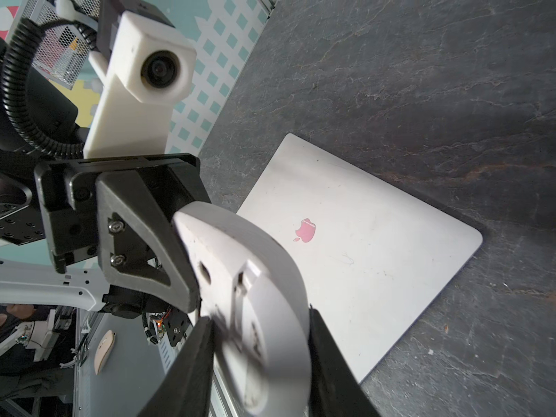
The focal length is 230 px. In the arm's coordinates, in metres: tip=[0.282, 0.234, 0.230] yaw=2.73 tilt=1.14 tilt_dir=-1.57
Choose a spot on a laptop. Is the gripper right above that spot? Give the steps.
Laptop: at (377, 249)
Where the gripper would land: (254, 335)
Error right in the picture ≈ 0.005 m
Error up in the picture ≈ 0.089 m
Picture right, in the arm's axes = (cos(yaw), sin(yaw)) = (cos(2.73), sin(2.73)) = (-0.916, 0.400)
Picture up, in the arm's axes = (-sin(yaw), cos(yaw)) = (-0.400, -0.916)
Move = error right * picture right + error up * picture up = 0.005 * (-0.916, 0.400) + 0.089 * (-0.400, -0.916) = (-0.040, -0.080) m
Goal = tip + move = (0.282, 0.234) + (-0.040, -0.080) = (0.242, 0.154) m
Distance to move = sqrt((-0.040)^2 + (-0.080)^2) = 0.089 m
Lined up (within 0.02 m)? 0.089 >= 0.02, so no
